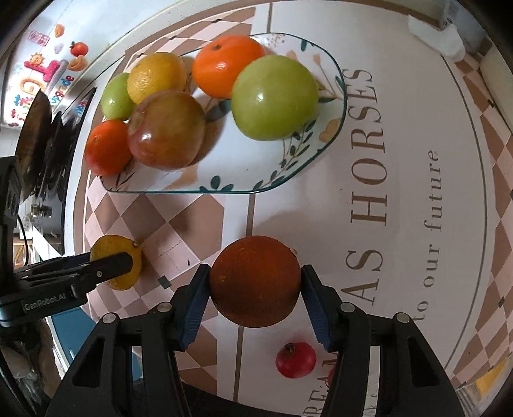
Is the dark orange fruit at column 255, row 275 wider than what fits between fingers that open to 80mm? (Y/N)
=> N
Express, in the camera's frame, the shift needed to bring the dark orange fruit at column 255, row 275 to the location of the white oval plate at column 237, row 164: left/right, up/down, forward/back.
=> left 13mm, up 65mm, forward 55mm
The green apple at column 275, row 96 doesn't move, so does the white oval plate at column 237, row 164 have to travel farther from the camera or closer to the camera to get to it?
=> closer
Relative to the photo, should the white oval plate at column 237, row 164 be pushed down or up so it arrives at the green apple?
=> up
